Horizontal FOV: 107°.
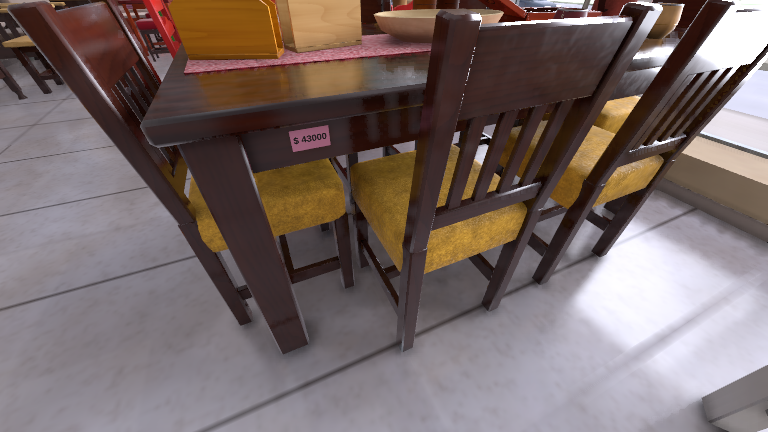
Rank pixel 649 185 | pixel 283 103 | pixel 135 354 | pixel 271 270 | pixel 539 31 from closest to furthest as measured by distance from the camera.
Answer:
pixel 539 31 < pixel 283 103 < pixel 271 270 < pixel 135 354 < pixel 649 185

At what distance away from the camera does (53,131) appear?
217.3 cm

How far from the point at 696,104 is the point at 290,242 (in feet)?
4.67

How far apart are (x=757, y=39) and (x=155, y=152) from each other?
4.451 ft

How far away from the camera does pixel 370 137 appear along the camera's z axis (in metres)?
0.61

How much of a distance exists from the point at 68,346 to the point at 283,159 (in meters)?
1.03

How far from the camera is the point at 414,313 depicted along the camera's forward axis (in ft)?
2.54

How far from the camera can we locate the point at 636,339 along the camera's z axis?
3.078 ft

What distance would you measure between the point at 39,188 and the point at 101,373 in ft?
4.74

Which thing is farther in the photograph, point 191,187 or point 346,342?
point 346,342

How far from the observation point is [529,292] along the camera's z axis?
3.532ft

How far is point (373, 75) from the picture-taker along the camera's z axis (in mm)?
567

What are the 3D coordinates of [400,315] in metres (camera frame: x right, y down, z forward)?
(0.046, 0.279, 0.801)

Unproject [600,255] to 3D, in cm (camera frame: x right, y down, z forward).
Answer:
(91.1, 16.6, 120.3)

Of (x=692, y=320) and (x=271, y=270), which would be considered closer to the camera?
(x=271, y=270)

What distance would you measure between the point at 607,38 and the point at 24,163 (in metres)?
2.95

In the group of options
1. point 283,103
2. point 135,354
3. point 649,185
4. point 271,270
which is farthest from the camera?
point 649,185

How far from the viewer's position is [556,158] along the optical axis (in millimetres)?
616

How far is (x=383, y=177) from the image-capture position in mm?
818

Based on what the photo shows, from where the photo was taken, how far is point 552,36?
39.3cm

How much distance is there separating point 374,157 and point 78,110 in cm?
275.4

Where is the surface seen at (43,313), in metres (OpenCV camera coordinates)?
(-1.196, 0.342, 1.003)

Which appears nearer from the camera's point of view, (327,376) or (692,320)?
(327,376)
